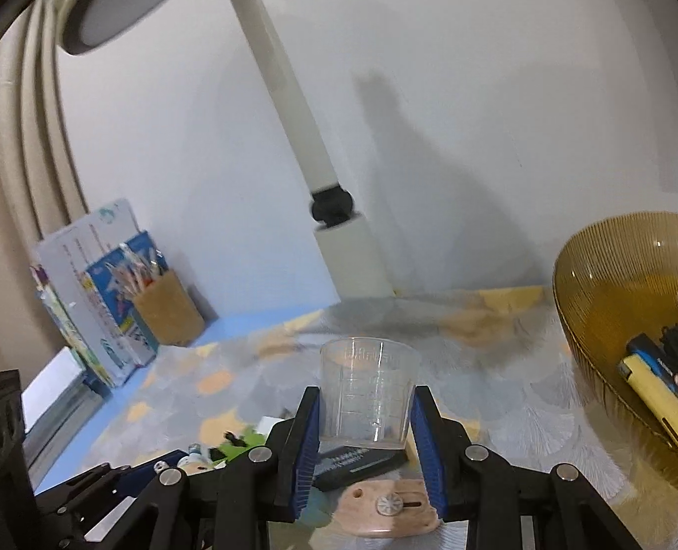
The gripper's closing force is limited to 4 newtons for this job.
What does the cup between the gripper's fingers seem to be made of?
It seems to be made of clear plastic.
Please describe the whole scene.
A black gripper with blue pads is at a table covered with a grey and yellow patterned cloth, with a clear cup between its fingers and some small items behind it. An amber bowl holding a few things is on the right, and books and a holder full of pencils are on the left. A pale lamp arm rises in front of a plain wall.
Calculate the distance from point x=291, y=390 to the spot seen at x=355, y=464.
10 cm
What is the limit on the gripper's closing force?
The closing force is limited to 4 newtons.
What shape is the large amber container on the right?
It is a round, deep bowl.
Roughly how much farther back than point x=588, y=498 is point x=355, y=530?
7 cm
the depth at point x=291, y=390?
23 cm
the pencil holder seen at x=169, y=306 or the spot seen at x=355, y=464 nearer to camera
the spot seen at x=355, y=464
